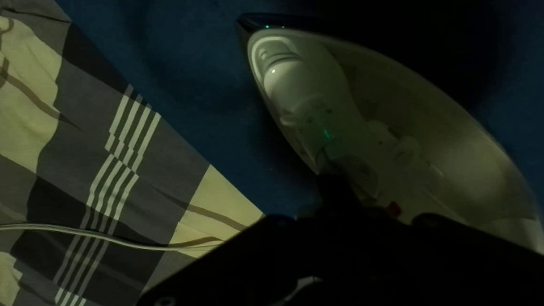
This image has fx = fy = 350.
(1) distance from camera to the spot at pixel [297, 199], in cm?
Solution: Close to 33.9 centimetres.
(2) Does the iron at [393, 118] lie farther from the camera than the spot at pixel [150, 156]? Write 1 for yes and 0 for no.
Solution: 0
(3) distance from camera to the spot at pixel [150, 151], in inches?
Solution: 13.3 inches or so.
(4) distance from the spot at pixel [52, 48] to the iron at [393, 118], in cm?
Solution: I'd say 29.5 centimetres.
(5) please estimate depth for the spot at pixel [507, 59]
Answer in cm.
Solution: Somewhere near 25.6 centimetres.
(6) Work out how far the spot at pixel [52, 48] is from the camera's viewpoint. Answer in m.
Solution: That's 0.308 metres.
